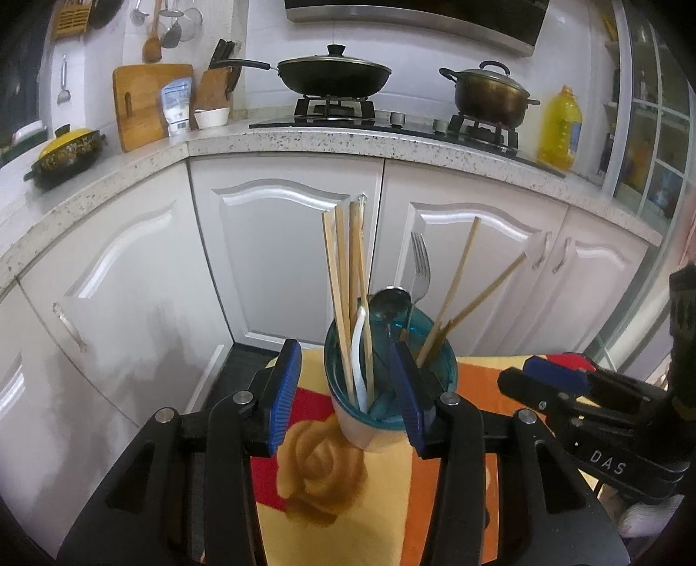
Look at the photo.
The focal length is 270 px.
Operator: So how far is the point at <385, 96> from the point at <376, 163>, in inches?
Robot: About 23.7 inches.
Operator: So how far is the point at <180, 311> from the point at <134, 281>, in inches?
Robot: About 7.4 inches.
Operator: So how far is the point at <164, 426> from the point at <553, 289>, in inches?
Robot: About 32.3 inches.
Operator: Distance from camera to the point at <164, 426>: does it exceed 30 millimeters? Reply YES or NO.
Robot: YES.
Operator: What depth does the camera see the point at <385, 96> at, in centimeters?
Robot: About 82.5 centimeters.
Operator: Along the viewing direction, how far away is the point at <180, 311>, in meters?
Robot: About 0.588 meters.
